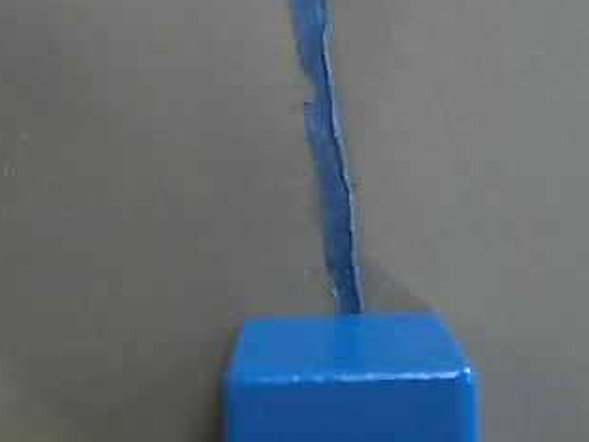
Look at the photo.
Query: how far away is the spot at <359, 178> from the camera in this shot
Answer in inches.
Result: 8.6 inches
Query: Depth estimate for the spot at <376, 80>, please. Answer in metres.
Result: 0.216 metres
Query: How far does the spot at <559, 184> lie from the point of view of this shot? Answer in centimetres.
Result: 21.9 centimetres
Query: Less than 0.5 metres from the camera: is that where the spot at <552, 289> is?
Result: Yes
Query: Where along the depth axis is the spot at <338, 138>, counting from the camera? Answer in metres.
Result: 0.217 metres
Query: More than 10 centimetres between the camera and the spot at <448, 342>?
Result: Yes
